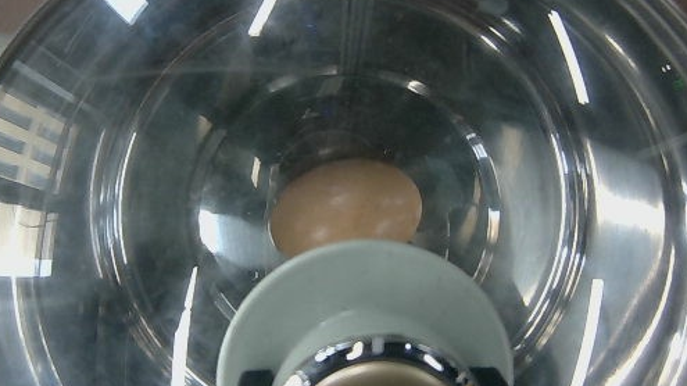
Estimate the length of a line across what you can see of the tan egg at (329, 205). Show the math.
Physical size: about 5.9 cm
Edge pixels: (272, 213), (420, 194)
Size in the image = sqrt((420 - 272)^2 + (213 - 194)^2) = 149 px
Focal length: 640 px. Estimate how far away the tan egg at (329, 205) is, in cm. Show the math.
Distance = focal length * physical size / size in the image = 640 * 5.9 / 149 = 25.3 cm
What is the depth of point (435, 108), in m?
0.270
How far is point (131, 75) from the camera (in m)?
0.204
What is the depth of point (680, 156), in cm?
19.7
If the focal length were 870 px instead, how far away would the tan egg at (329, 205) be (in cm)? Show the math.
Distance = focal length * physical size / size in the image = 870 * 5.9 / 149 = 34.4 cm
